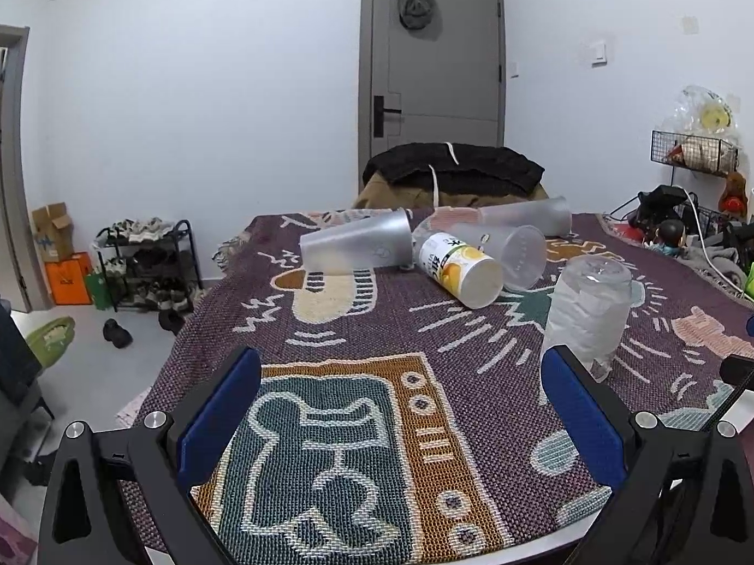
**Question:** What's the camera's distance to the frosted cup located at (373, 242) (millimetres)? Number only.
**Answer:** 457

**Question:** What's the camera's distance to the patterned cloth located at (400, 432) (millimetres)? Number only.
**Answer:** 211

**Question:** Please work out how wide the frosted cup located at (373, 242) is. (Unit: millimetres) Number only.
**Answer:** 68

**Question:** real length of the frosted cup located at (373, 242) (millimetres)? Number only.
**Answer:** 152

**Question:** How far would I have to move to get from the patterned cloth located at (400, 432) to the frosted cup located at (373, 242) in a straight line (millimetres)? Number only.
**Answer:** 284

